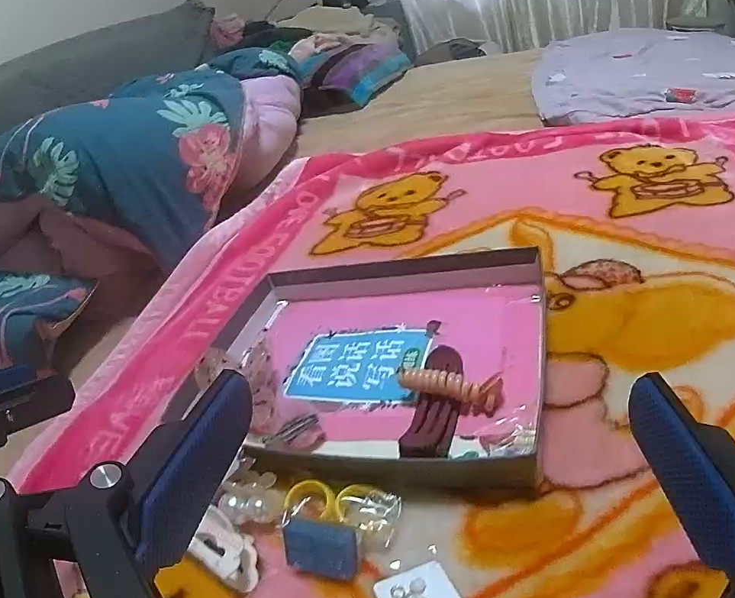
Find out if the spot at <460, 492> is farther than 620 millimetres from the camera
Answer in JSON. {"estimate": false}
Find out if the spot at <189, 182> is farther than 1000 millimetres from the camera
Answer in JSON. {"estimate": false}
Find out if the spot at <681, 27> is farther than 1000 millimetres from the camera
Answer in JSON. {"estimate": true}
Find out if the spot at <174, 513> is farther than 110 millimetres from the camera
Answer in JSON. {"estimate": false}
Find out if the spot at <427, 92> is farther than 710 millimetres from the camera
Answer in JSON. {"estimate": true}
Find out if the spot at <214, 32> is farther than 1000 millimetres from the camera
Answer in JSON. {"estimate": true}
